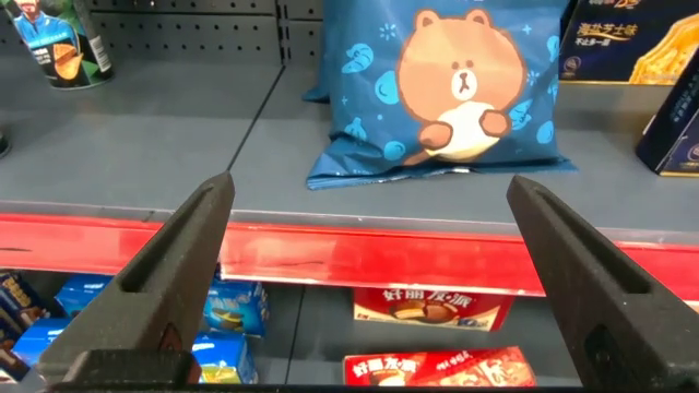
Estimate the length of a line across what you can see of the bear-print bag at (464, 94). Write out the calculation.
Real size: about 20.8 cm
Edge pixels: (308, 94), (556, 94)
Size in the image = 556 - 308 = 248 px
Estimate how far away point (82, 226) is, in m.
0.242
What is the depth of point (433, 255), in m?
0.224
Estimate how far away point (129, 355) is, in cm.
6.1
